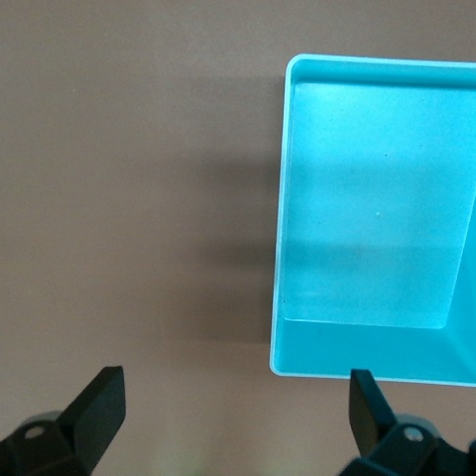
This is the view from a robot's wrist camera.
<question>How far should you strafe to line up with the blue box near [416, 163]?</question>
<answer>Roughly 7.3 in to the right.</answer>
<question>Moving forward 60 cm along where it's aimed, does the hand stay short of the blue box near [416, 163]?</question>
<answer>No.</answer>
